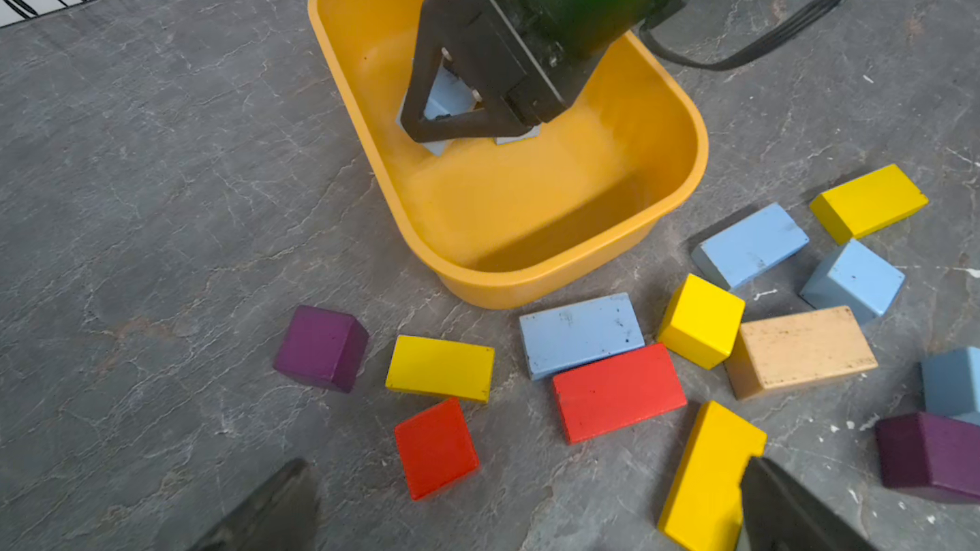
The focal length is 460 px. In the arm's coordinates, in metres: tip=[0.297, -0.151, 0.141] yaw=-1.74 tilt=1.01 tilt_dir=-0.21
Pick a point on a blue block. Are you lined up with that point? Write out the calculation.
Blue block: pixel (978, 385)
Where the gripper would land if lowered vertically: (512, 488)
Gap right in the image ≈ 0.217 m
Gap up in the image ≈ 0.037 m
Image right, in the arm's axes = (cos(yaw), sin(yaw)) = (cos(-1.74), sin(-1.74)) = (-0.168, -0.986)
Image up, in the arm's axes = (-sin(yaw), cos(yaw)) = (0.986, -0.168)
Move = gap right * image right + gap up * image up = 0.217 * (-0.168, -0.986) + 0.037 * (0.986, -0.168) = (0.000, -0.220) m
New position = tip + move = (0.297, -0.151) + (0.000, -0.220) = (0.297, -0.371) m
Distance to move = sqrt(0.000^2 + (-0.220)^2) = 0.220 m
Lined up (within 0.02 m)? 0.220 >= 0.02, so no
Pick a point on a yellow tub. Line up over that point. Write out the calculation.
Yellow tub: pixel (519, 214)
Where the gripper would land if lowered vertically: (512, 488)
Gap right in the image ≈ 0.003 m
Gap up in the image ≈ 0.136 m
Image right, in the arm's axes = (cos(yaw), sin(yaw)) = (cos(-1.74), sin(-1.74)) = (-0.168, -0.986)
Image up, in the arm's axes = (-sin(yaw), cos(yaw)) = (0.986, -0.168)
Move = gap right * image right + gap up * image up = 0.003 * (-0.168, -0.986) + 0.136 * (0.986, -0.168) = (0.134, -0.026) m
New position = tip + move = (0.297, -0.151) + (0.134, -0.026) = (0.431, -0.177) m
Distance to move = sqrt(0.134^2 + (-0.026)^2) = 0.136 m
Lined up to begin with (within 0.02 m)? 0.136 >= 0.02, so no
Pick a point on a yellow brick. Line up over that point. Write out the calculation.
Yellow brick: pixel (874, 200)
Where the gripper would land if lowered vertically: (512, 488)
Gap right in the image ≈ 0.219 m
Gap up in the image ≈ 0.141 m
Image right, in the arm's axes = (cos(yaw), sin(yaw)) = (cos(-1.74), sin(-1.74)) = (-0.168, -0.986)
Image up, in the arm's axes = (-sin(yaw), cos(yaw)) = (0.986, -0.168)
Move = gap right * image right + gap up * image up = 0.219 * (-0.168, -0.986) + 0.141 * (0.986, -0.168) = (0.102, -0.240) m
New position = tip + move = (0.297, -0.151) + (0.102, -0.240) = (0.399, -0.391) m
Distance to move = sqrt(0.102^2 + (-0.240)^2) = 0.261 m
Lined up to begin with (within 0.02 m)? 0.261 >= 0.02, so no
